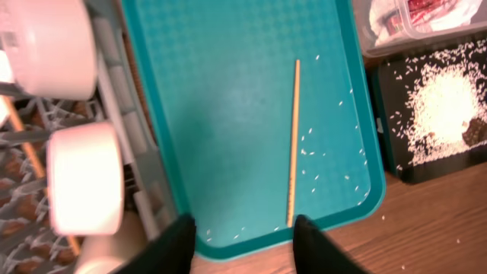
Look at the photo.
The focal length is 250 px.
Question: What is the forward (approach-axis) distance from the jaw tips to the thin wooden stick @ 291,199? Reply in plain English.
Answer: The approach depth from the fingertips to the thin wooden stick @ 291,199 is about 0.218 meters.

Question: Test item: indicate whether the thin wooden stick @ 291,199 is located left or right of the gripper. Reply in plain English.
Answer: To center on the thin wooden stick @ 291,199, the arm must translate right.

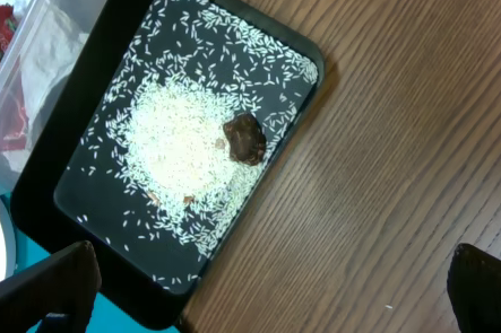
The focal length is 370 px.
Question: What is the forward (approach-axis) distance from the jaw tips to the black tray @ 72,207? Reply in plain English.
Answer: The approach depth from the fingertips to the black tray is about 0.222 meters.

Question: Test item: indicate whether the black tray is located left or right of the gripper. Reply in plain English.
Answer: To center on the black tray, the arm must translate left.

